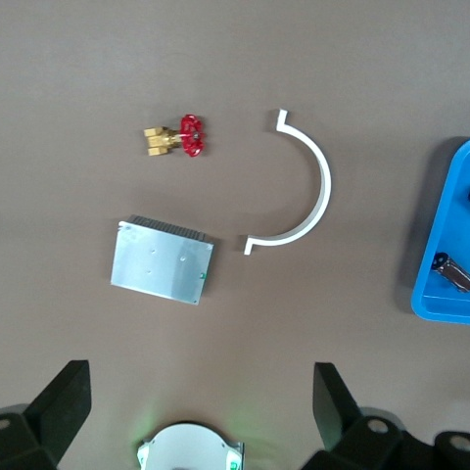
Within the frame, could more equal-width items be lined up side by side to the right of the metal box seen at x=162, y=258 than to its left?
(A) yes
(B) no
(A)
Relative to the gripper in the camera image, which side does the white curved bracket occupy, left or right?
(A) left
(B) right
(B)
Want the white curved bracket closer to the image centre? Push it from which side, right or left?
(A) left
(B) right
(B)
